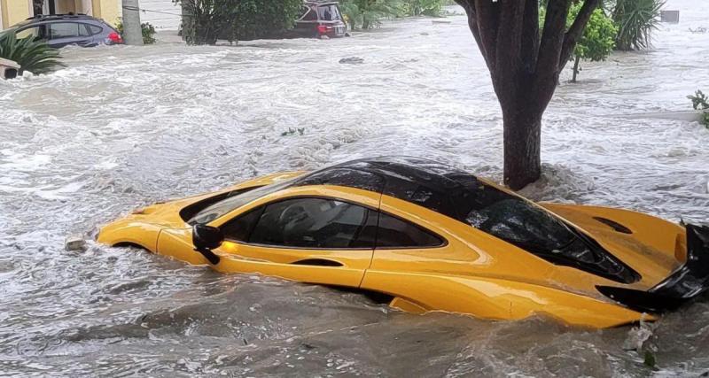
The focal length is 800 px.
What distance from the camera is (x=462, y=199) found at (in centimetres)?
486

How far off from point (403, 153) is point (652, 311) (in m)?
7.54

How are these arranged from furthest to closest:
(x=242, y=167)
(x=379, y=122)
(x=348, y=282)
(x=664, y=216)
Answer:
(x=379, y=122)
(x=242, y=167)
(x=664, y=216)
(x=348, y=282)

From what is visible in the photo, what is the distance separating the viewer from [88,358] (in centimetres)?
439

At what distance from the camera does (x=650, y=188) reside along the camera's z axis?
932cm

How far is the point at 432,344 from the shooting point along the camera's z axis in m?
4.25

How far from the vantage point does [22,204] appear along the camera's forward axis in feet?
29.9

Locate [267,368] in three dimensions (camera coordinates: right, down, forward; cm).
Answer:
(-45, 92, 412)

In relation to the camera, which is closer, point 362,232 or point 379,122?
point 362,232

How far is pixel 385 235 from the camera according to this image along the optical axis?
4734 mm

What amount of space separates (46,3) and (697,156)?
24.5 m

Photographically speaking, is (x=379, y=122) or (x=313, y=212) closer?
(x=313, y=212)

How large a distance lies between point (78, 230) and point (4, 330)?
3.12 meters

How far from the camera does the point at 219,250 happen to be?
210 inches

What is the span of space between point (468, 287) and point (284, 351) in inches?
41.2

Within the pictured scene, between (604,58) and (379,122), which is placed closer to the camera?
(379,122)

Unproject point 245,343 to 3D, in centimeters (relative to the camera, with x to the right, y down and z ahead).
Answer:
(-62, 87, 453)

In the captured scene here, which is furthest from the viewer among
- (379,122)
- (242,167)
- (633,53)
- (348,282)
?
(633,53)

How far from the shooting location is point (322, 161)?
11375mm

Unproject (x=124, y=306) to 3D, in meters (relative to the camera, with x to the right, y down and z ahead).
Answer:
(-1.51, 0.77, 5.28)

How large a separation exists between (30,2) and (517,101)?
70.7ft

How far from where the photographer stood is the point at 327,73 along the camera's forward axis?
20.6m

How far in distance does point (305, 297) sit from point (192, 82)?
14.2 metres
